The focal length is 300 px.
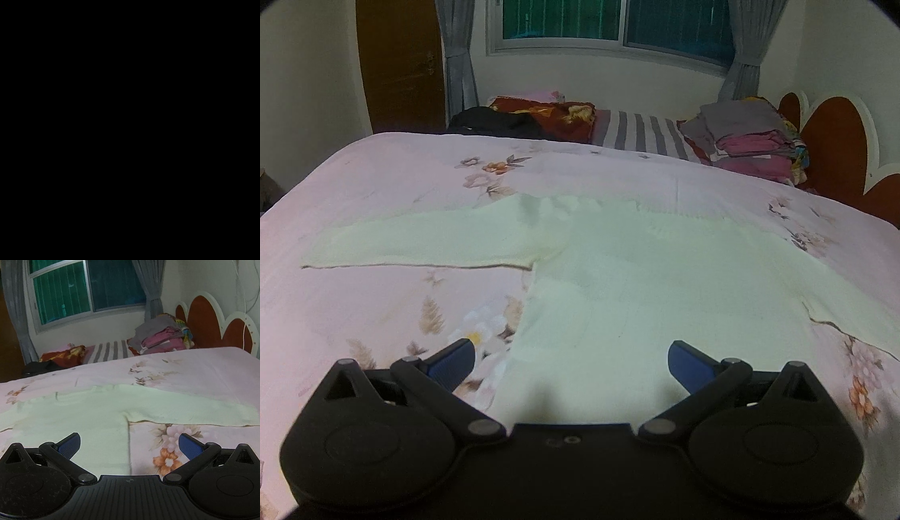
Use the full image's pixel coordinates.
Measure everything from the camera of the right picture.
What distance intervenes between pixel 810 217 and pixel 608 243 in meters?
0.480

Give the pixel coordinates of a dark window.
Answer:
(612, 23)

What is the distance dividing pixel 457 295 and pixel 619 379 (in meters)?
0.192

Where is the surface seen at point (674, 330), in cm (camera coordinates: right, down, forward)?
(10.5, 6.2, 29.1)

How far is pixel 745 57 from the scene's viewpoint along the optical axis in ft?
4.088

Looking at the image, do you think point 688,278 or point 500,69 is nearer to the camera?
point 688,278

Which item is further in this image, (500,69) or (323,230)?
(500,69)

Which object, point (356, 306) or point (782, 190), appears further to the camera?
point (782, 190)

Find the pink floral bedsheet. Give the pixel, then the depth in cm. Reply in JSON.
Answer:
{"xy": [379, 184], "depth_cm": 46.1}

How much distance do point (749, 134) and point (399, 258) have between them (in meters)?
1.489

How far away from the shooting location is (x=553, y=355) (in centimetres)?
26.7

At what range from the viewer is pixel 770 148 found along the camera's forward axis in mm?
1099

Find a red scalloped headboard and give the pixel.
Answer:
(831, 135)

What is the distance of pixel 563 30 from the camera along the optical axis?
1.435 metres

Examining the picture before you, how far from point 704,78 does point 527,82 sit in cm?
116.5

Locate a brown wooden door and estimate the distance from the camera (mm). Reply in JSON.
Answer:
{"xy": [400, 64], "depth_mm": 1510}

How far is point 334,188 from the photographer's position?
447 mm

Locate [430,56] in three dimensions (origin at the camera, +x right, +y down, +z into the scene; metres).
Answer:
(-1.003, -1.499, 1.491)

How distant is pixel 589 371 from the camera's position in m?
0.257

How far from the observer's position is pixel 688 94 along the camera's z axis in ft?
5.177

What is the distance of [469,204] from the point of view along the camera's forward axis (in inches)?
17.07
